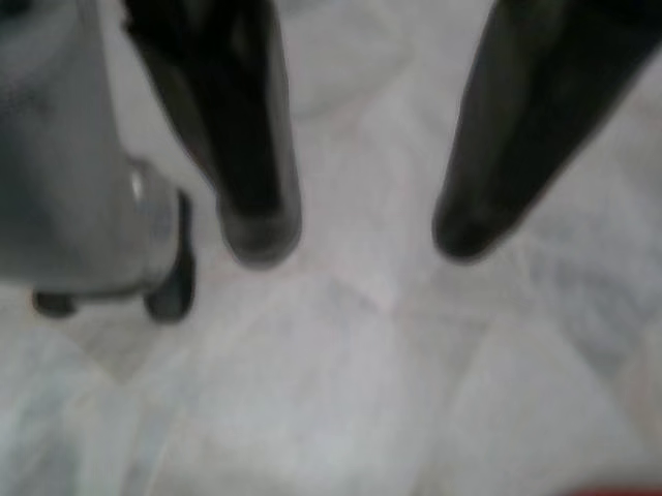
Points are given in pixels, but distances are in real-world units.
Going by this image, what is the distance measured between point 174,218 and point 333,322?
13.63 inches

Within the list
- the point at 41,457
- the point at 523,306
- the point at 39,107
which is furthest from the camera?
the point at 523,306

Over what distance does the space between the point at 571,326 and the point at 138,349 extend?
2.090ft

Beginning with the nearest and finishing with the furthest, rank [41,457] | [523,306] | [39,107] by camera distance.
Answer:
[39,107]
[41,457]
[523,306]

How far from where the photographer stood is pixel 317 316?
58.2 centimetres

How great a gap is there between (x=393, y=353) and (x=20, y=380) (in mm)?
497

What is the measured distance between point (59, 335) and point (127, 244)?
0.424m

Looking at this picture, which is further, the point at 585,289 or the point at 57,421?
the point at 585,289

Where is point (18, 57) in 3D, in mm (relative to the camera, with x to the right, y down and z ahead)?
(-92, -57, 117)

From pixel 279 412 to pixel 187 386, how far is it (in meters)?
0.129

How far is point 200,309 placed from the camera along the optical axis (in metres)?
0.564

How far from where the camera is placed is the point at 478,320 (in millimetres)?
608

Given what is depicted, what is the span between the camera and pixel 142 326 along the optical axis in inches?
21.74

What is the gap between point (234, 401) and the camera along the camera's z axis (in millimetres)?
549

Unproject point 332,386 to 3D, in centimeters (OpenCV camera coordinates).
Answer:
(0.0, 18.9, 56.8)

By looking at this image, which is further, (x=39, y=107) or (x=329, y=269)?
(x=329, y=269)

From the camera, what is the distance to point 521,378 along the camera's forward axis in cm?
60.1

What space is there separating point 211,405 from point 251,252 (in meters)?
0.524

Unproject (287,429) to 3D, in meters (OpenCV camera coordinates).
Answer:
(-0.062, 0.241, 0.552)

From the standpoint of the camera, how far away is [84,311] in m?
0.547

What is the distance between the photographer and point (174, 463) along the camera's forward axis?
1.731ft

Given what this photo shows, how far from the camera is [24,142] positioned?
0.132 metres

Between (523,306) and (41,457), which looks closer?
(41,457)
